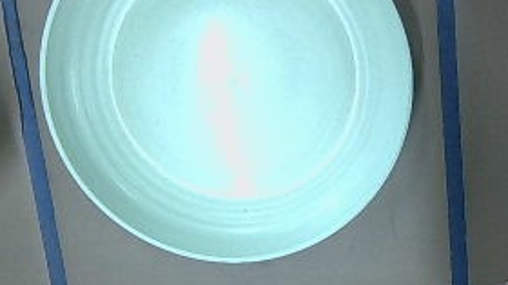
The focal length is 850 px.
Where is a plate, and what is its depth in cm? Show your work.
Location: (227, 57)
Opposite edges: (40, 77), (410, 77)
Apparent size = 410 - 40 = 370 px
Actual size ≈ 19.6 cm
Distance = focal length * actual size / apparent size = 850 * 19.6 / 370 = 45.0 cm
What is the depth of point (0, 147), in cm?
48.5
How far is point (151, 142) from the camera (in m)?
0.473
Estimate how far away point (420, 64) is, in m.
0.466
